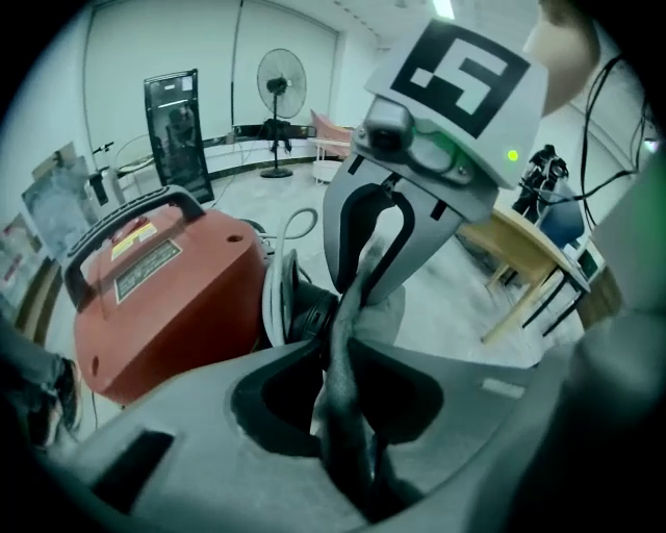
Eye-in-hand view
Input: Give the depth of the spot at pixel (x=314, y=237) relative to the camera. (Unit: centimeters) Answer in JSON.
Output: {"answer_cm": 89.1}
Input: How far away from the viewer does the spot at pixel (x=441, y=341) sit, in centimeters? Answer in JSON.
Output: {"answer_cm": 51.9}
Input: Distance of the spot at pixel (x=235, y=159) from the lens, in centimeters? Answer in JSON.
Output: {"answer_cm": 166.8}
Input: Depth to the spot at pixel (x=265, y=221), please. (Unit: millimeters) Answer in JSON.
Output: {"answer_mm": 966}
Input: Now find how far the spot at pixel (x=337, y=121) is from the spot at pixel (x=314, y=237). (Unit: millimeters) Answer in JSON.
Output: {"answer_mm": 2969}
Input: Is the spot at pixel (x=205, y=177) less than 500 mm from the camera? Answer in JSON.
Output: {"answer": false}
